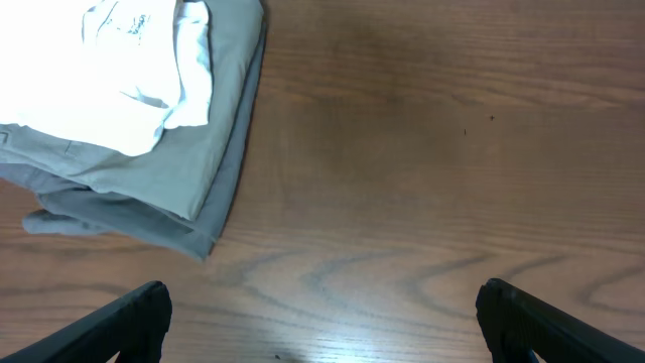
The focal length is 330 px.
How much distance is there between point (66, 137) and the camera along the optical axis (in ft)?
1.05

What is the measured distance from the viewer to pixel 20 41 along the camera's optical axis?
311 mm

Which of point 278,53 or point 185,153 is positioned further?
point 278,53

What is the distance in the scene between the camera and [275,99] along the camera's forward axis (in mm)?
412

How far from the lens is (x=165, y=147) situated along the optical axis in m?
0.35

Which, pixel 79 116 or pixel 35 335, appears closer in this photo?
pixel 79 116

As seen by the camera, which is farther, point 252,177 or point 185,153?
point 252,177

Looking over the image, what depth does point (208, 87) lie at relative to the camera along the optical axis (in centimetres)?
35.6

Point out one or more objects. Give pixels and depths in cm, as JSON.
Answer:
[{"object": "white T-shirt", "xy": [92, 61], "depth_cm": 31.1}]

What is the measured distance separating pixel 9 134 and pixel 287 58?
31.4cm

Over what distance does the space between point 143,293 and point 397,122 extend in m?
0.36

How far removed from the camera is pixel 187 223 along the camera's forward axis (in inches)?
13.89

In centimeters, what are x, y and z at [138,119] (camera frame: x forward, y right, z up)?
(32.8, -18.7, 6.3)

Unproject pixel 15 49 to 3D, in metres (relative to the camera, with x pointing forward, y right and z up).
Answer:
(0.312, -0.296, 0.126)

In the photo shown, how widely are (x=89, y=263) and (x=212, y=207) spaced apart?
176mm

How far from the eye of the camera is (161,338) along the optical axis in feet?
0.30

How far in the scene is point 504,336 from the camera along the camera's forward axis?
83 millimetres

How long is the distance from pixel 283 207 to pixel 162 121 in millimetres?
161
